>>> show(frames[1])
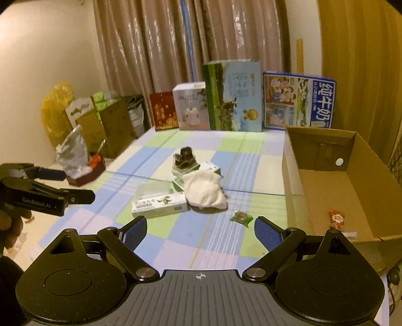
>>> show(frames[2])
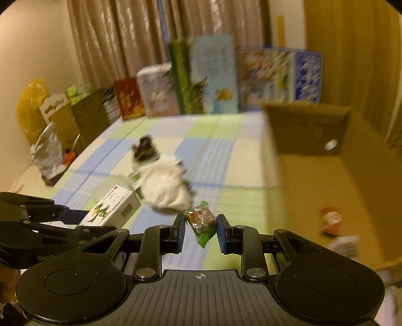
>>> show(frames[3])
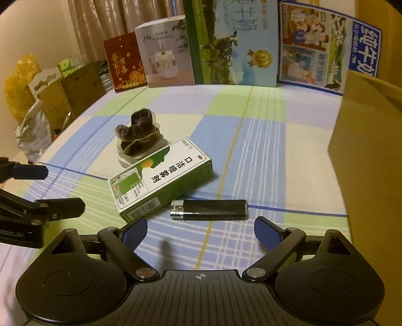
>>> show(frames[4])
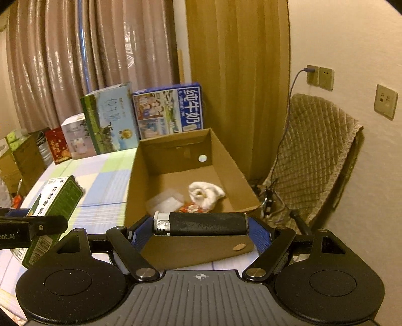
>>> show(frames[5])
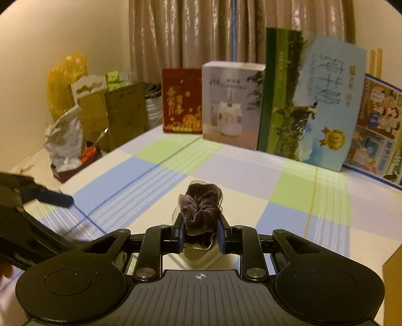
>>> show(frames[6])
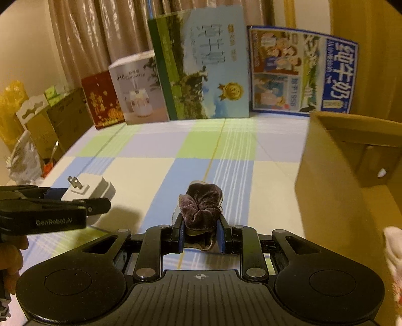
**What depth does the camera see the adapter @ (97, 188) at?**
0.205 m

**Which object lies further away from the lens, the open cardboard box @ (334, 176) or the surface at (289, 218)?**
the surface at (289, 218)

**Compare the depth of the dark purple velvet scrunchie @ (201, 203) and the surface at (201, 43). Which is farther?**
the surface at (201, 43)

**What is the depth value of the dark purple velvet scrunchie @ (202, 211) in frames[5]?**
0.125 m

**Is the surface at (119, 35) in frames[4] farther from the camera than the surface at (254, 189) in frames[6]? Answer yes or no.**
yes

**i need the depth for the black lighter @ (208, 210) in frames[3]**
0.189 m

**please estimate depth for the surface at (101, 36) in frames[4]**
1.082 m

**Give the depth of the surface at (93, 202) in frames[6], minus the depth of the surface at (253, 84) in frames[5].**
-0.151 m

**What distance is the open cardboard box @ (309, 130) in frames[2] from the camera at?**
0.346 m

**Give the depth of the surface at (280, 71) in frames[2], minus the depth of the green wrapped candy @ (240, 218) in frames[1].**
0.122 m

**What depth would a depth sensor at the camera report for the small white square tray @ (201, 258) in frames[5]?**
0.197 m

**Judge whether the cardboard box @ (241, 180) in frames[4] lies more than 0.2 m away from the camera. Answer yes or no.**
yes

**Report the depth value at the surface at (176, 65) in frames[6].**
0.361 m

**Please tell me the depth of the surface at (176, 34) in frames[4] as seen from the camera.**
1.182 m

